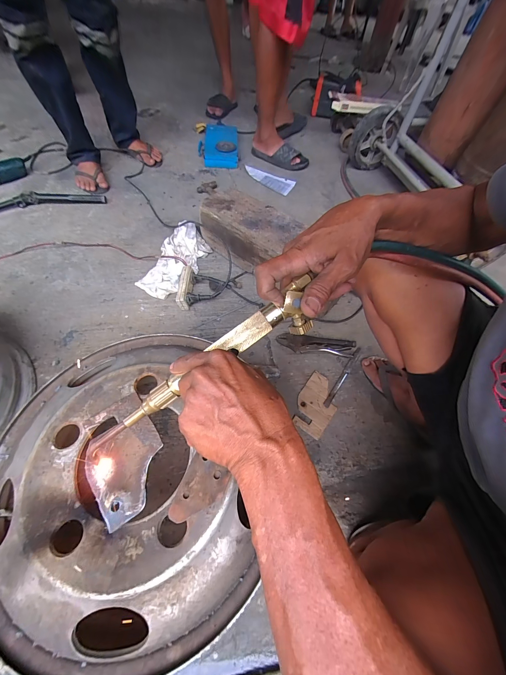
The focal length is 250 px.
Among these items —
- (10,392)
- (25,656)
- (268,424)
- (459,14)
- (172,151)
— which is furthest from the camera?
(172,151)

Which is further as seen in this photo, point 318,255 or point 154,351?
point 154,351

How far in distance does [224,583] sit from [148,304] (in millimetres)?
650

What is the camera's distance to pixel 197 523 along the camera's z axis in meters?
0.30

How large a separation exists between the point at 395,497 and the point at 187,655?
43.3 cm

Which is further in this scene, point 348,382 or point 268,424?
point 348,382

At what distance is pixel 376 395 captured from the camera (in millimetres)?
646

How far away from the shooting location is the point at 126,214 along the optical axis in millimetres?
952

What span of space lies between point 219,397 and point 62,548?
291mm

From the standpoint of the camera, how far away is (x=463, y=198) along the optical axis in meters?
0.33

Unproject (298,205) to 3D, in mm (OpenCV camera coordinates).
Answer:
(191, -551, 1056)

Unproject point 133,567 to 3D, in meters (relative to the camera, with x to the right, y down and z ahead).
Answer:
(-0.135, 0.259, 0.284)

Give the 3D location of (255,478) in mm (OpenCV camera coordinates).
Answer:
(1, 97, 175)

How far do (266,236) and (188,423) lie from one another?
61.0 centimetres

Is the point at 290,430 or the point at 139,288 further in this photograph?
the point at 139,288

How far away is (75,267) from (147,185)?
0.49 metres

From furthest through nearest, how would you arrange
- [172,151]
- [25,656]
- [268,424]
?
[172,151]
[25,656]
[268,424]

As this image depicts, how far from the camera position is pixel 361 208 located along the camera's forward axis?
257 millimetres

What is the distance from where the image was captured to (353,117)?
1458 millimetres

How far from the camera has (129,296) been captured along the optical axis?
75.2cm

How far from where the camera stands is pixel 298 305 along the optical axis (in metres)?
0.26

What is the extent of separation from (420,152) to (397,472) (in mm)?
1280

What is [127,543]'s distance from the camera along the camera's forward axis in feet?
0.97
